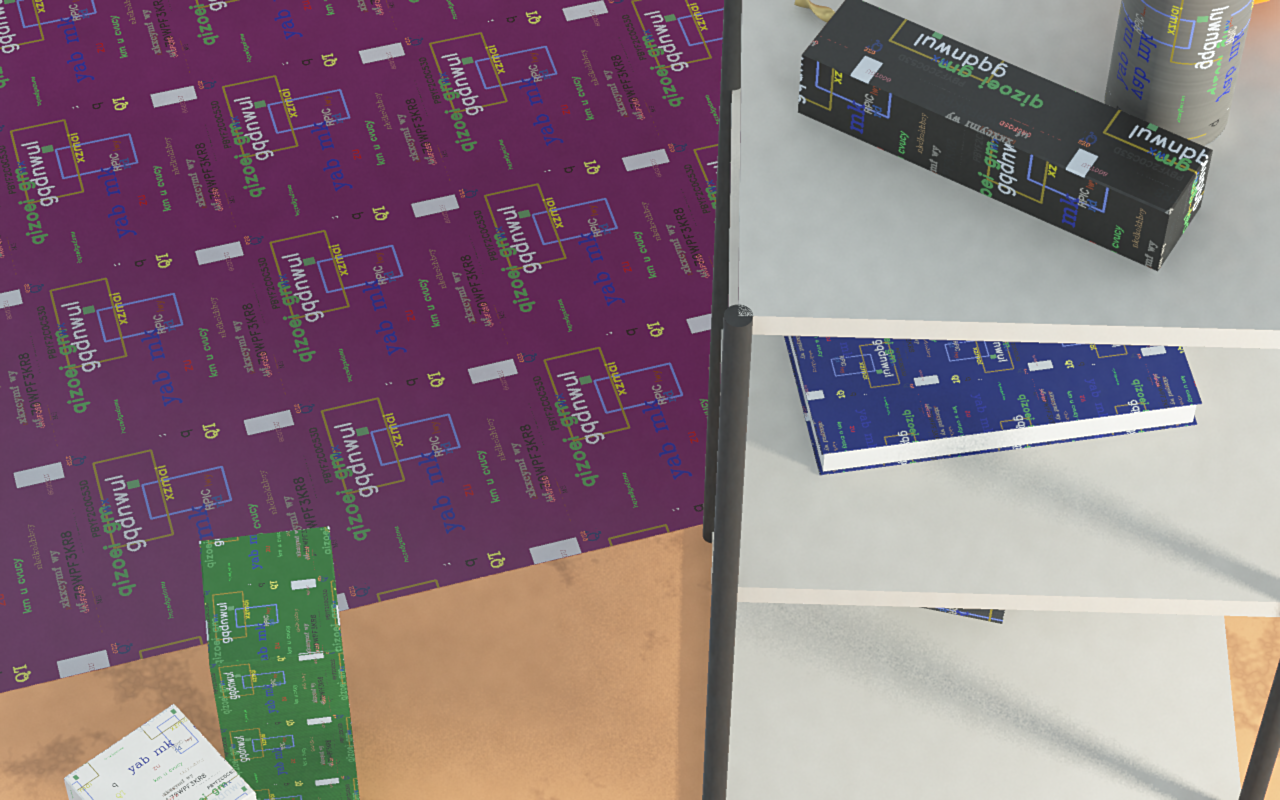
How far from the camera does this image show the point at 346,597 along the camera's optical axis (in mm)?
2781

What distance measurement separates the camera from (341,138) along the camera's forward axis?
3.10 m

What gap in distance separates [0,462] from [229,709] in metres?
1.18

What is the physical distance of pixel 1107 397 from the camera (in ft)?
5.03

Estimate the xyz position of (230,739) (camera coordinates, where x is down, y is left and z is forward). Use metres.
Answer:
(0.182, 0.220, 1.760)

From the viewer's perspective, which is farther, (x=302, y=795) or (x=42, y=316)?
(x=42, y=316)

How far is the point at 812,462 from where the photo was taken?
5.023 feet

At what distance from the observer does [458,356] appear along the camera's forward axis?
294.3cm

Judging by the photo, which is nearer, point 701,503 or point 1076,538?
point 1076,538

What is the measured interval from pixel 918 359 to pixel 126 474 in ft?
4.71

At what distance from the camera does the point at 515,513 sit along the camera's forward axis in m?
2.84

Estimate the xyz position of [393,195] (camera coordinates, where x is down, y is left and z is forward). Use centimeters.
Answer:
(-19.1, 23.0, 306.0)

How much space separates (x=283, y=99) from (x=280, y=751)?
4.742 ft

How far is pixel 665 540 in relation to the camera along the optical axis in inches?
78.42

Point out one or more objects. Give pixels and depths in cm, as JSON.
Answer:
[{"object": "box", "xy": [1004, 132], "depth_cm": 134.8}]

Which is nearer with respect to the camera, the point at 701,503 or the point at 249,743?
the point at 249,743

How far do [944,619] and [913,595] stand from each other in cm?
22.6

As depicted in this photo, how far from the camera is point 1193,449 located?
5.044 feet
